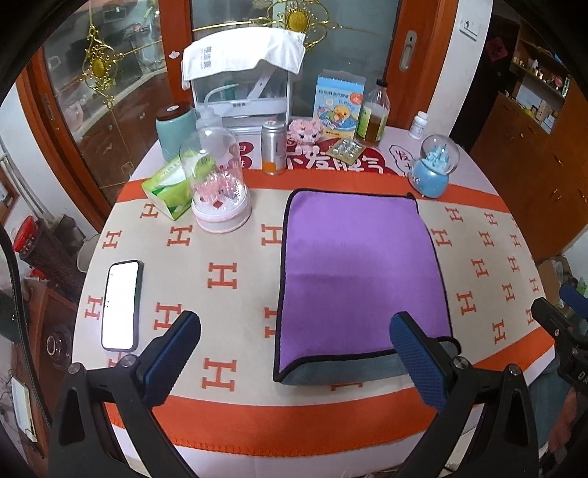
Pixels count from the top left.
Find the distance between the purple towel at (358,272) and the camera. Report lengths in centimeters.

34.9 cm

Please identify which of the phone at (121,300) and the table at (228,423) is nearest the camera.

the table

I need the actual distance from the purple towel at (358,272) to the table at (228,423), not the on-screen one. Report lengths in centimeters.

29.7 cm

